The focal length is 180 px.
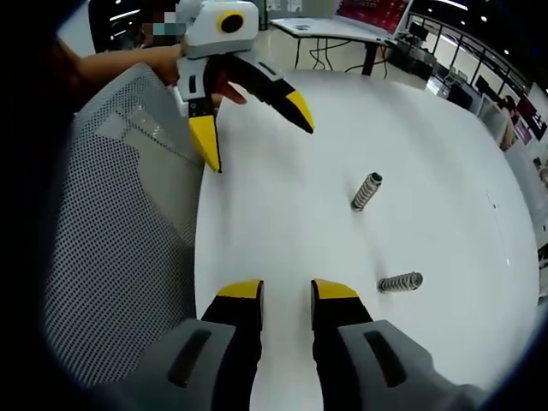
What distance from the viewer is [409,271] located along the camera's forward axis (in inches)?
6.14

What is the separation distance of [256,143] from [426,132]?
0.37 metres

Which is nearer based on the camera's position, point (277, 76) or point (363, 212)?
point (277, 76)

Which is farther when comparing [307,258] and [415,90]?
[415,90]

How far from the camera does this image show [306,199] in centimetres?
20.4

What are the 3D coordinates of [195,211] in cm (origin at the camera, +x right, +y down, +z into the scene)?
(-11.7, 1.3, 23.1)

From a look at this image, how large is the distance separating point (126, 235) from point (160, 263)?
5.2 centimetres

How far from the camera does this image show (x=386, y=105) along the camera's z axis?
1.065ft

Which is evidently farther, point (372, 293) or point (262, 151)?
point (262, 151)

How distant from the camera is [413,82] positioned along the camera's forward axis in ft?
8.28

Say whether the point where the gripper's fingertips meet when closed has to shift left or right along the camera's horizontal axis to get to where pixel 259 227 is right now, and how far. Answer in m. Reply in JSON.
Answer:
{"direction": "left", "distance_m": 0.027}

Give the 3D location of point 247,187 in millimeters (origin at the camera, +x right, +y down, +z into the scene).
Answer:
(-39, -18, 214)

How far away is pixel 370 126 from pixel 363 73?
434 mm

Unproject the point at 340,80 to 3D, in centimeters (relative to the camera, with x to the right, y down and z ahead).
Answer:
(15.5, -31.7, 37.8)

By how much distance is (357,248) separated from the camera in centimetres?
17.4

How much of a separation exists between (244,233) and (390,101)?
44.5 centimetres

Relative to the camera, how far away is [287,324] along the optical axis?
0.14 meters

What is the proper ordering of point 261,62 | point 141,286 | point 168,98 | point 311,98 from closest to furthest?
point 141,286 → point 261,62 → point 168,98 → point 311,98

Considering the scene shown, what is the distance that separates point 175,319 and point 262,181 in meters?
0.20

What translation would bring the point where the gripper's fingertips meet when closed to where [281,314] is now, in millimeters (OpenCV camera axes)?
(-4, 42, 19)

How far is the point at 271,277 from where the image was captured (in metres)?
0.16

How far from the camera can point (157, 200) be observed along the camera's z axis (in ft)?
0.60

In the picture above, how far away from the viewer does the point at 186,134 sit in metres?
0.23

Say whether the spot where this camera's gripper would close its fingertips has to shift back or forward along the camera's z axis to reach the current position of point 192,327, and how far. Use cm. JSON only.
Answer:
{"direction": "back", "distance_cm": 7.1}

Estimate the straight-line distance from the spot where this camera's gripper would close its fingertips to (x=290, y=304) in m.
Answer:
0.04

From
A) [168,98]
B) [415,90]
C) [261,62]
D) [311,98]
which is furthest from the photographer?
[415,90]

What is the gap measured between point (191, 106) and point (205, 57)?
2.72 inches
